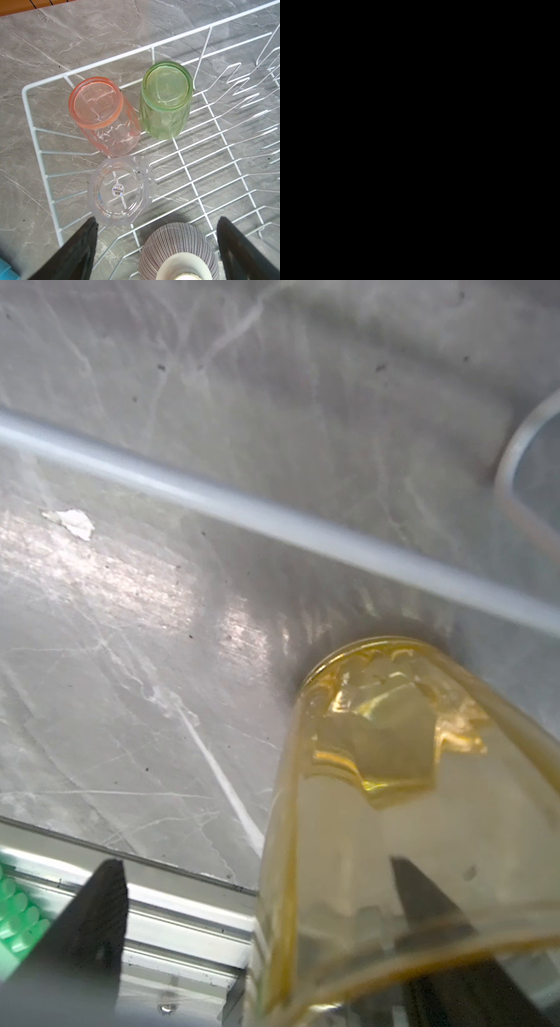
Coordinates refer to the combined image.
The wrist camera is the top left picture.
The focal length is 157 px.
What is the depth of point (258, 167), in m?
0.288
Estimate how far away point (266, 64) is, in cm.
33.4
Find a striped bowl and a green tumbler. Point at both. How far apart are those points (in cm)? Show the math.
Striped bowl: at (178, 249), depth ≈ 19.6 cm
Green tumbler: at (165, 99), depth ≈ 18.5 cm
Gap in the image plane ≈ 17.4 cm
Depth gap = 19.6 − 18.5 = 1.1 cm
Distance = √(gap in the image plane² + depth gap²) = √(17.4² + 1.1²) = 17.4 cm
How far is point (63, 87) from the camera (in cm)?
30.6
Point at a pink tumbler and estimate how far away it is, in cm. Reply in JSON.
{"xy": [104, 116], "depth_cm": 17.9}
